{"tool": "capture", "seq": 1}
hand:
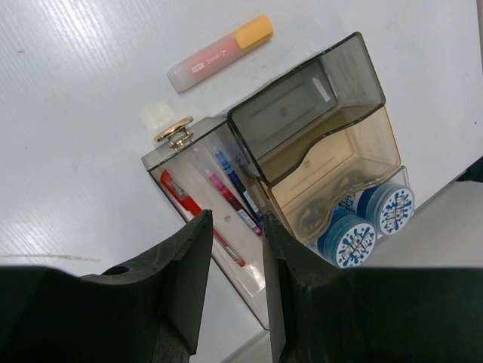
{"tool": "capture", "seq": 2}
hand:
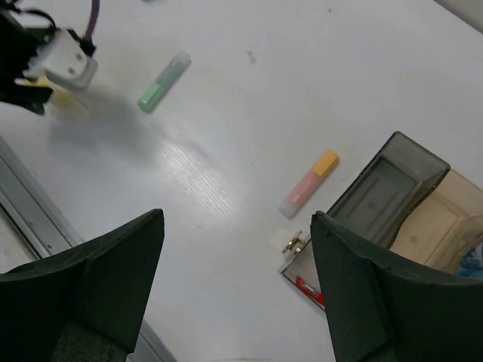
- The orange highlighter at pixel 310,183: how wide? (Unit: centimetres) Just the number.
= 2.6
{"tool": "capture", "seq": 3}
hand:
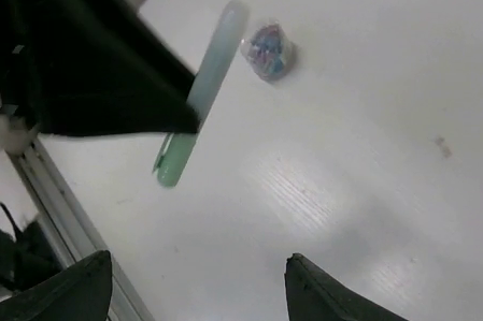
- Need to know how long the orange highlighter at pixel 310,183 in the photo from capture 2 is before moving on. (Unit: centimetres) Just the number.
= 11.6
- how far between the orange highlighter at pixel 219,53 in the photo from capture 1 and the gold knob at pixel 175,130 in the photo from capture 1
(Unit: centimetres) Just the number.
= 9.2
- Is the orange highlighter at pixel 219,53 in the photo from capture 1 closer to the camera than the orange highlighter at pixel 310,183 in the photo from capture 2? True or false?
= true
